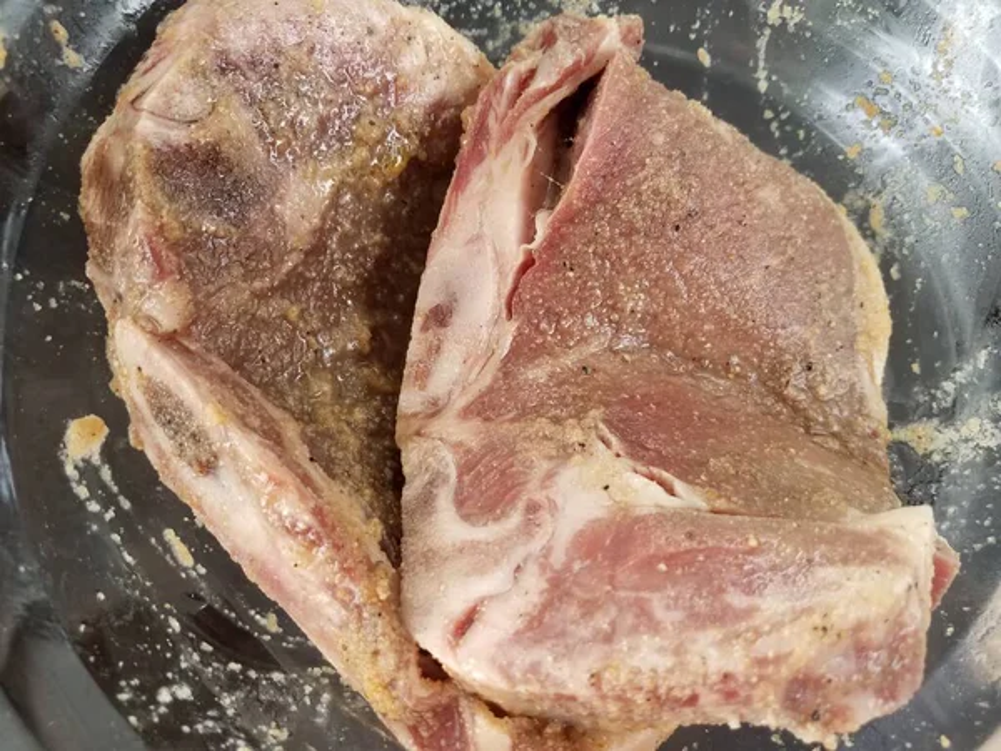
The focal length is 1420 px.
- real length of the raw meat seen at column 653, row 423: 16.0 centimeters
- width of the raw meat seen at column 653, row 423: 11.1 centimeters
